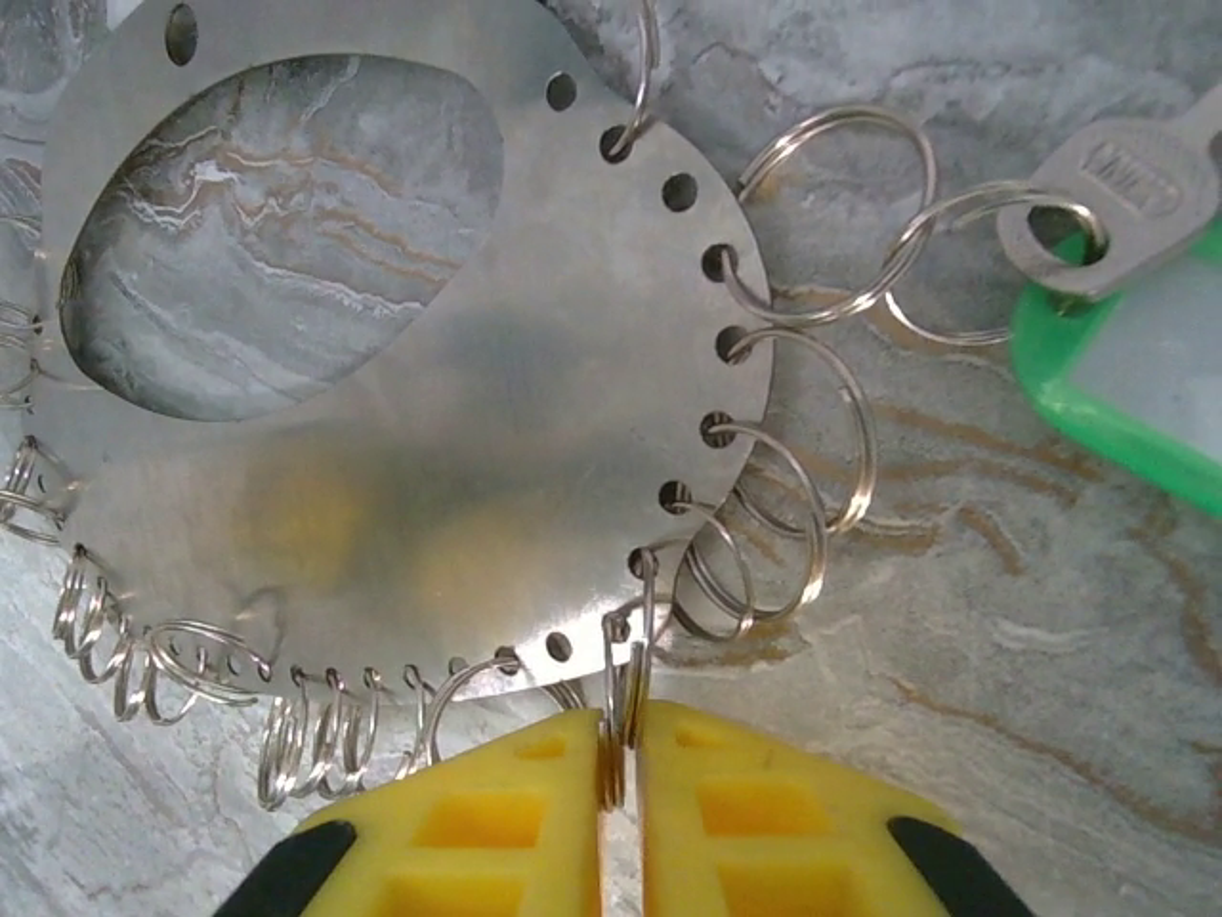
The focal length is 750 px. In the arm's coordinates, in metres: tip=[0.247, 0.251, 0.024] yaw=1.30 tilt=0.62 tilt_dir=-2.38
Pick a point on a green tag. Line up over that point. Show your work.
Green tag: pixel (1121, 373)
Spot straight below the gripper: (651, 716)
Error right in the picture: about 0.050 m
Error up in the picture: about 0.045 m
Picture right, in the arm's axes = (cos(yaw), sin(yaw)) = (cos(1.30), sin(1.30)) = (0.267, 0.964)
Picture up, in the arm's axes = (-sin(yaw), cos(yaw)) = (-0.964, 0.267)
Move = error right * picture right + error up * picture up = 0.050 * (0.267, 0.964) + 0.045 * (-0.964, 0.267) = (-0.030, 0.060) m
Goal = tip + move = (0.247, 0.251) + (-0.030, 0.060) = (0.217, 0.311) m
Length of the move = sqrt((-0.030)^2 + 0.060^2) = 0.067 m
Lined up already (within 0.02 m)? 0.067 >= 0.02, so no
